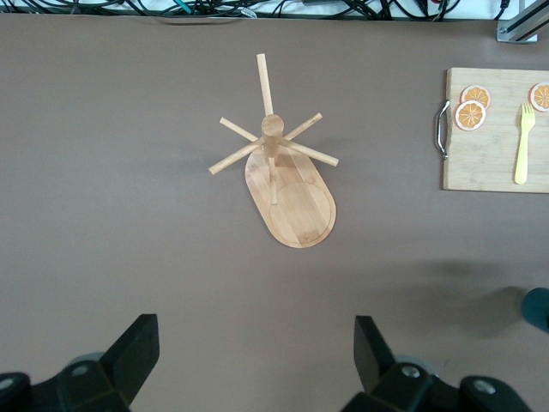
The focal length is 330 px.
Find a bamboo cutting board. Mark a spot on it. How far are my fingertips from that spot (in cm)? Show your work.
Where the fingertips would meet: at (256, 335), depth ~ 16.4 cm
Bamboo cutting board: at (481, 162), depth ~ 64.8 cm
Ahead = object depth - fingertip depth = 64.8 - 16.4 = 48.4 cm
Right of the fingertips ~ 41.2 cm
Down from the fingertips ~ -15.5 cm
Distance = sqrt(ahead**2 + right**2 + down**2) = sqrt(48.4**2 + 41.2**2 + (-15.5)**2) = 65.4 cm
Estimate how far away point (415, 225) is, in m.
0.66
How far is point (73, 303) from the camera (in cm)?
64.3
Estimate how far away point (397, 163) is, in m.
0.66
